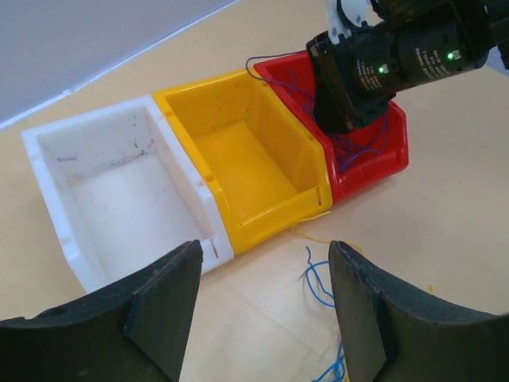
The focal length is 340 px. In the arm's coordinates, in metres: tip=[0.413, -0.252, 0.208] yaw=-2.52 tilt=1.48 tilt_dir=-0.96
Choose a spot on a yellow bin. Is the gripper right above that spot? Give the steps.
Yellow bin: pixel (259, 161)
Where the gripper would land: (248, 343)
Gap right in the picture ≈ 0.005 m
Gap up in the picture ≈ 0.211 m
Picture right, in the arm's axes = (cos(yaw), sin(yaw)) = (cos(-2.52), sin(-2.52)) = (-0.813, -0.582)
Picture up, in the arm's axes = (-sin(yaw), cos(yaw)) = (0.582, -0.813)
Move = gap right × picture right + gap up × picture up = 0.005 × (-0.813, -0.582) + 0.211 × (0.582, -0.813) = (0.119, -0.174) m
Goal = tip + move = (0.413, -0.252) + (0.119, -0.174) = (0.532, -0.426) m
Distance to move = √(0.119² + (-0.174)²) = 0.211 m
Lined up (within 0.02 m)? 0.211 ≥ 0.02, so no
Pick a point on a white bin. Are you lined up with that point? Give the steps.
White bin: pixel (127, 197)
Where the gripper would land: (248, 343)
Gap right in the picture ≈ -0.139 m
Gap up in the picture ≈ 0.146 m
Picture right, in the arm's axes = (cos(yaw), sin(yaw)) = (cos(-2.52), sin(-2.52)) = (-0.813, -0.582)
Picture up, in the arm's axes = (-sin(yaw), cos(yaw)) = (0.582, -0.813)
Move = gap right × picture right + gap up × picture up = -0.139 × (-0.813, -0.582) + 0.146 × (0.582, -0.813) = (0.198, -0.038) m
Goal = tip + move = (0.413, -0.252) + (0.198, -0.038) = (0.611, -0.290) m
Distance to move = √(0.198² + (-0.038)²) = 0.202 m
Lined up (within 0.02 m)? 0.202 ≥ 0.02, so no
